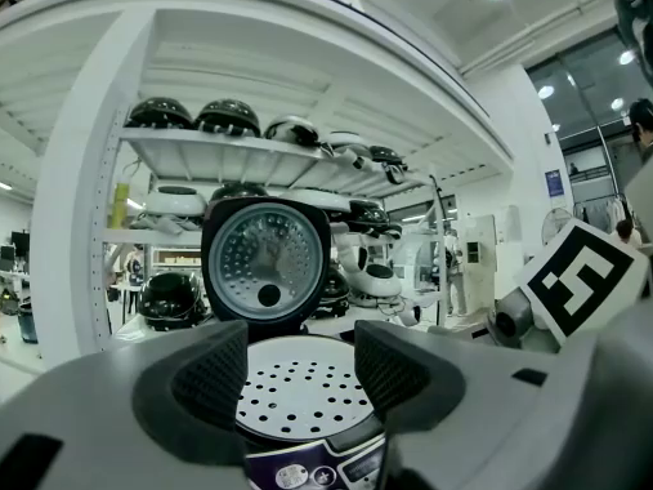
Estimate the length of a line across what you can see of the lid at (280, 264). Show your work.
Actual size: about 26.0 cm
Edge pixels: (201, 264), (329, 264)
Size in pixels = 329 - 201 = 128 px
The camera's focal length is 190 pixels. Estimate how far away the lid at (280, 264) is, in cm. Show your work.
Depth = focal length * actual size / size in pixels = 190 * 26.0 / 128 = 38.6 cm
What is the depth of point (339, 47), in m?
0.984
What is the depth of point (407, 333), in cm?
7.2
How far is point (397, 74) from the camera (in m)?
1.181
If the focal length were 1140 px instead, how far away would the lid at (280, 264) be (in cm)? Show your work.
Depth = focal length * actual size / size in pixels = 1140 * 26.0 / 128 = 231.6 cm
